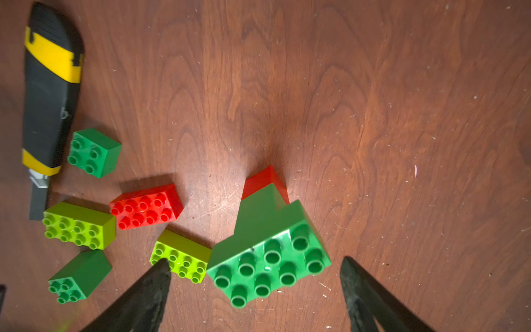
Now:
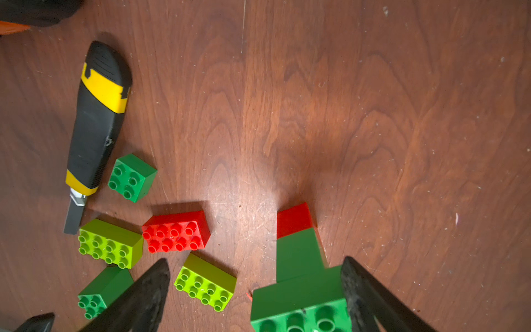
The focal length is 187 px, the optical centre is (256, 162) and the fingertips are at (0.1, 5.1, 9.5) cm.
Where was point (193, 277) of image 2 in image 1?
[168, 251]
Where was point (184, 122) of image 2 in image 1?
[145, 91]
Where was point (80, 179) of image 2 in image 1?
[39, 158]
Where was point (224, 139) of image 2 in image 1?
[187, 105]
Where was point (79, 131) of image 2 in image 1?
[30, 104]
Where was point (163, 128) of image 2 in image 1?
[123, 98]
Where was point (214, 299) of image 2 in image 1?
[191, 272]
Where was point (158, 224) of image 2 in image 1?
[127, 199]
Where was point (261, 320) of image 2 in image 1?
[216, 266]
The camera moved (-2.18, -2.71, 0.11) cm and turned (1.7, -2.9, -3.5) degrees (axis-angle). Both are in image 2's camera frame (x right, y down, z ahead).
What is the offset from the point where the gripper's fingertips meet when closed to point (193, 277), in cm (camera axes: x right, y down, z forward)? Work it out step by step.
In image 1: (168, 251)
Lens distortion: small
Corrected for the turn = (168, 251) rotated by (-1.7, 2.9, 3.5) degrees = (173, 251)
Shift in y = 251 - 277 = -26 px
Pixels from centre = 251 - 162 = 89 px
Depth = (focal length * move down - pixels from centre * move ahead) / shift = (187 * (-2.71) - 89 * 0.11) / (-26) = (-506.77 - 9.79) / (-26) = -516.56 / (-26) = 19.9 cm
Right of the camera: about -6.7 cm
Down from the camera: about 11.4 cm
Offset = (right, down, depth) - fingertips = (-6.7, 11.4, 19.9) - (0.1, 5.1, 9.5) = (-6.8, 6.3, 10.4) cm
Between the fingers? no
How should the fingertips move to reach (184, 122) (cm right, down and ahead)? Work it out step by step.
In image 1: (145, 91)
Lens distortion: small
Corrected for the turn = (145, 91) rotated by (-1.7, 2.9, 3.5) degrees = (163, 93)
Shift in y = 93 - 122 = -29 px
Pixels from centre = 93 - 162 = -69 px
Depth = (focal length * move down - pixels from centre * move ahead) / shift = (187 * (-2.71) - (-69) * 0.11) / (-29) = (-506.77 - (-7.59)) / (-29) = -499.18 / (-29) = 17.2 cm
Right of the camera: about -6.6 cm
Down from the camera: about -3.4 cm
Offset = (right, down, depth) - fingertips = (-6.6, -3.4, 17.2) - (0.1, 5.1, 9.5) = (-6.7, -8.5, 7.7) cm
Between the fingers? no
